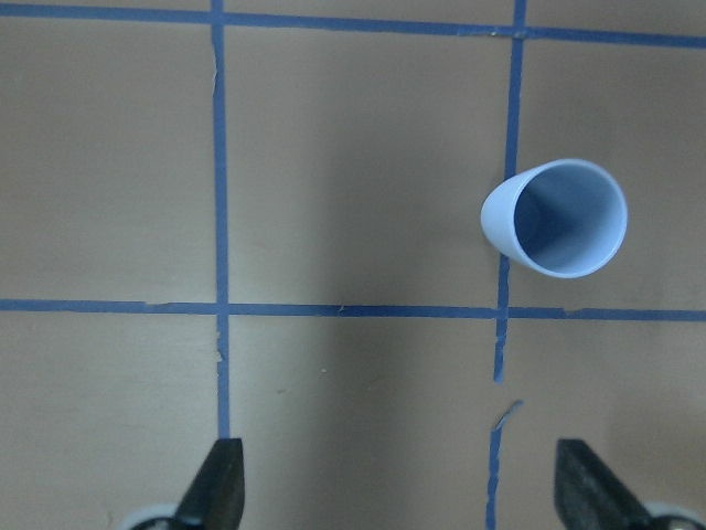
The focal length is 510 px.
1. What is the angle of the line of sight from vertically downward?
Approx. 8°
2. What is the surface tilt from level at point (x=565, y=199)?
Approx. 74°
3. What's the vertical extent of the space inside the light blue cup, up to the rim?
Approx. 8.5 cm
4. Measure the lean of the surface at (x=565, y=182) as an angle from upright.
Approx. 13°
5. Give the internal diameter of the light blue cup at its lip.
Approx. 8.1 cm
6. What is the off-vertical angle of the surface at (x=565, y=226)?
Approx. 17°
